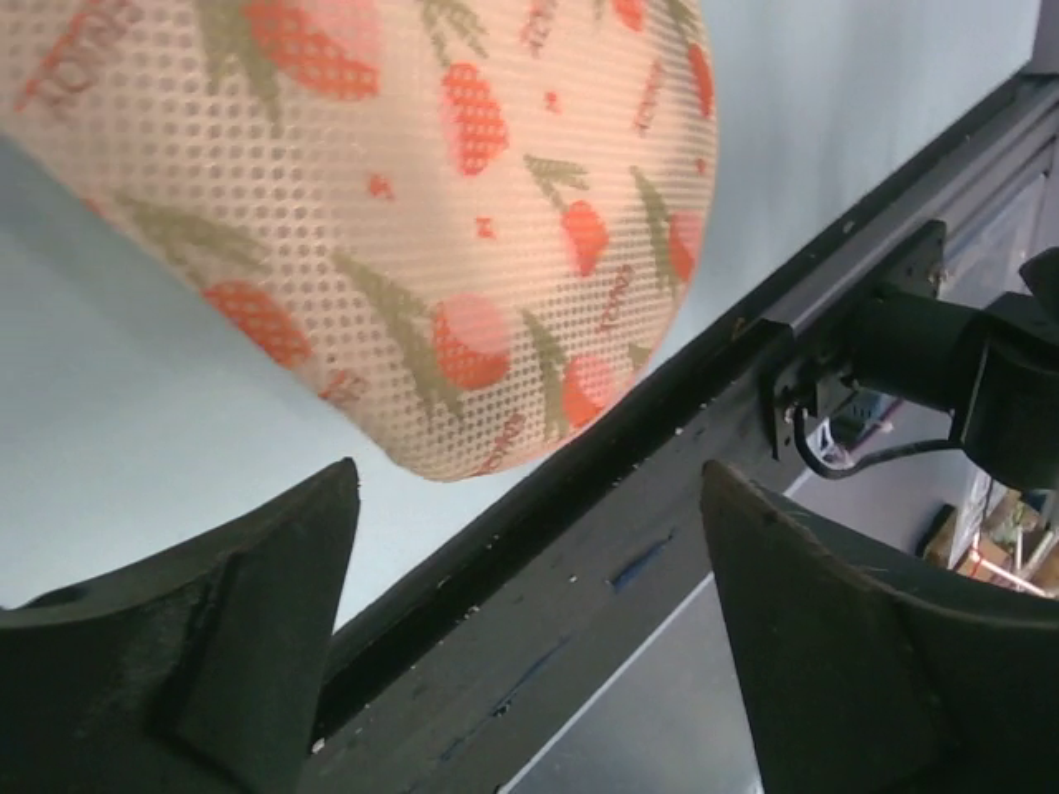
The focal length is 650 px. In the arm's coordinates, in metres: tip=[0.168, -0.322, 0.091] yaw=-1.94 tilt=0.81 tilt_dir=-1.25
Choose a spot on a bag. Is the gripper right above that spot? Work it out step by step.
Bag: pixel (416, 217)
Spot straight below the gripper: (460, 424)
Offset right in the image ≈ -0.009 m
Offset up in the image ≈ 0.053 m
Image right, in the arm's axes = (cos(yaw), sin(yaw)) = (cos(-1.94), sin(-1.94)) = (-0.361, -0.933)
Image up, in the arm's axes = (-sin(yaw), cos(yaw)) = (0.933, -0.361)
Move = offset right × image right + offset up × image up = -0.009 × (-0.361, -0.933) + 0.053 × (0.933, -0.361) = (0.053, -0.011) m
New position = tip + move = (0.168, -0.322) + (0.053, -0.011) = (0.221, -0.333) m
Distance to move = √(0.053² + (-0.011)²) = 0.054 m
Lined up (within 0.02 m)? 0.054 ≥ 0.02, so no
